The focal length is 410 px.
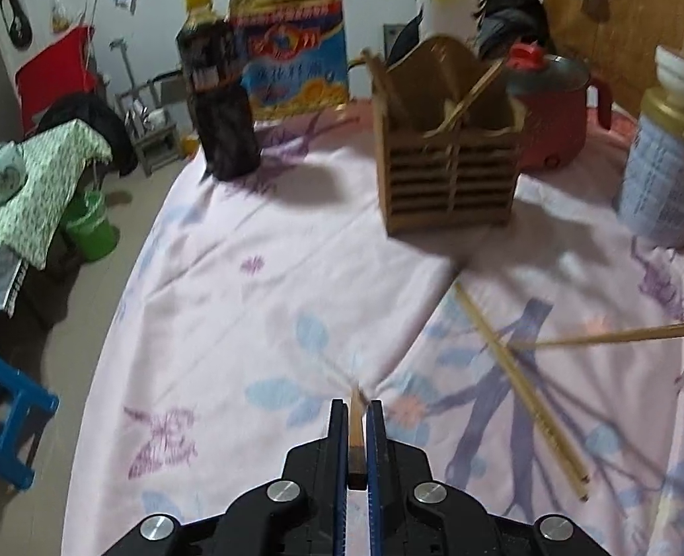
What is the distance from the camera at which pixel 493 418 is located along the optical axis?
0.279 meters

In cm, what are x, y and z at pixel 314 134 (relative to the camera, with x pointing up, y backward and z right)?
(21.5, -58.2, -4.1)

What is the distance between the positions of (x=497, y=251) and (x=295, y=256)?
8.31 inches

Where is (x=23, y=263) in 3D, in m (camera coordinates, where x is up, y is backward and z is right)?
(0.081, -1.161, -1.174)

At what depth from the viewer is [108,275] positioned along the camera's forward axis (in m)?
1.582

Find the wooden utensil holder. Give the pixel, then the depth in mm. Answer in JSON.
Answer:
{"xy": [451, 168], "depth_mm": 380}

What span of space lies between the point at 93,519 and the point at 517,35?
4.102ft

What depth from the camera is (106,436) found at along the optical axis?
28.1 centimetres

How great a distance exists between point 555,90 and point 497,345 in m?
0.323

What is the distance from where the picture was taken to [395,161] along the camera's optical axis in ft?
1.217

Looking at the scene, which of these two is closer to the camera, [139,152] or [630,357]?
[630,357]

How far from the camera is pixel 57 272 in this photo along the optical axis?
1607 millimetres

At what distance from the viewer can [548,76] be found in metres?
0.421

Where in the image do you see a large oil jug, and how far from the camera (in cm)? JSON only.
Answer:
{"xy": [289, 33], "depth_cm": 48.2}

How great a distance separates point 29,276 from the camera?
1.472 meters

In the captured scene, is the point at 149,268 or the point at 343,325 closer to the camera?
the point at 343,325

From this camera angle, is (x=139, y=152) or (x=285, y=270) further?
(x=139, y=152)

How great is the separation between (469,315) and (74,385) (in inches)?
55.96

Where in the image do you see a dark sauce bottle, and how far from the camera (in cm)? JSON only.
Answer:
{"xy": [216, 92], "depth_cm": 46.1}

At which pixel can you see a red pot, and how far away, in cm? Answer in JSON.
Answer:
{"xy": [553, 112], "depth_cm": 42.2}

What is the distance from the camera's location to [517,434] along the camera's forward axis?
0.880 feet

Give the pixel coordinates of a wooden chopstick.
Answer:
(355, 443)
